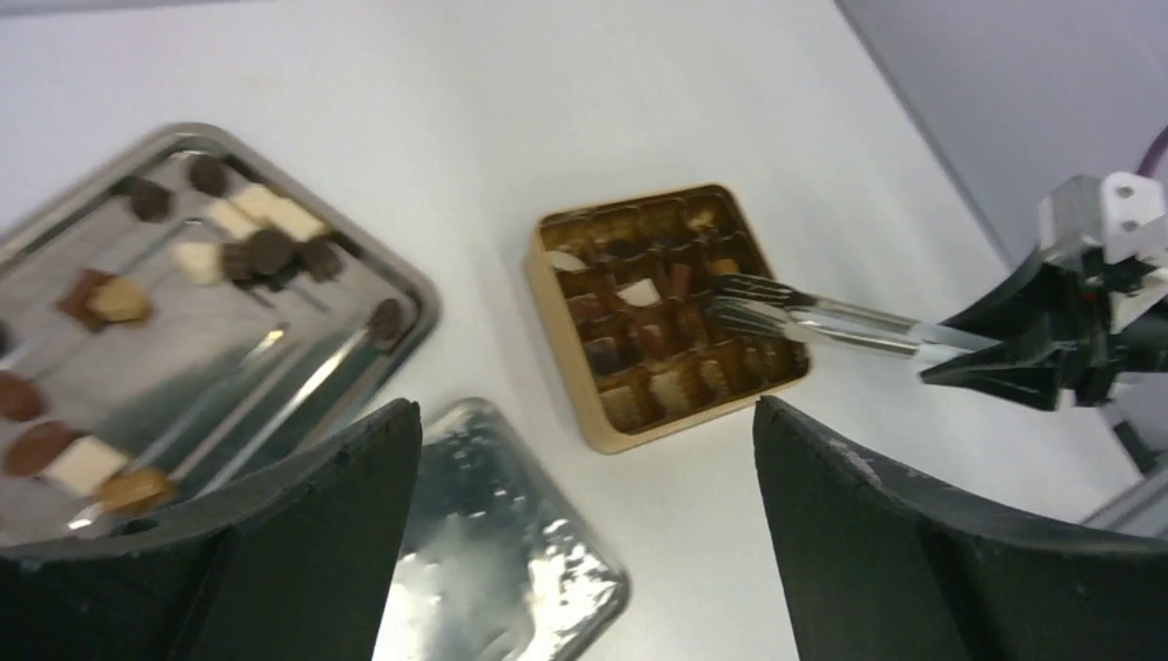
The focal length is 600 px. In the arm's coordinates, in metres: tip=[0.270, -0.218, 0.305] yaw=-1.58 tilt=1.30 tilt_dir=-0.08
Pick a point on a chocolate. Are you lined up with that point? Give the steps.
Chocolate: pixel (42, 444)
Going straight down, the gripper lands at: (486, 522)
Offset right in the image: about -0.266 m
Offset up in the image: about 0.038 m
Image right, in the arm's axes = (cos(yaw), sin(yaw)) = (cos(-1.58), sin(-1.58)) = (-0.009, -1.000)
Image up, in the arm's axes = (-sin(yaw), cos(yaw)) = (1.000, -0.009)
Move = offset right * image right + offset up * image up = -0.266 * (-0.009, -1.000) + 0.038 * (1.000, -0.009) = (0.040, 0.266) m
New position = tip + move = (0.270, -0.218) + (0.040, 0.266) = (0.310, 0.048) m
Distance to move = sqrt(0.040^2 + 0.266^2) = 0.269 m
Lined up (within 0.02 m)? 0.269 >= 0.02, so no
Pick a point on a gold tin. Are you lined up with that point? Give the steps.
Gold tin: pixel (659, 372)
Going straight down, the gripper lands at: (486, 522)
Offset right in the image: about 0.117 m
Offset up in the image: about 0.106 m
Image right, in the arm's axes = (cos(yaw), sin(yaw)) = (cos(-1.58), sin(-1.58)) = (-0.009, -1.000)
Image up, in the arm's axes = (-sin(yaw), cos(yaw)) = (1.000, -0.009)
Move = offset right * image right + offset up * image up = 0.117 * (-0.009, -1.000) + 0.106 * (1.000, -0.009) = (0.105, -0.118) m
New position = tip + move = (0.270, -0.218) + (0.105, -0.118) = (0.375, -0.336) m
Distance to move = sqrt(0.105^2 + (-0.118)^2) = 0.158 m
Lined up (within 0.02 m)? 0.158 >= 0.02, so no
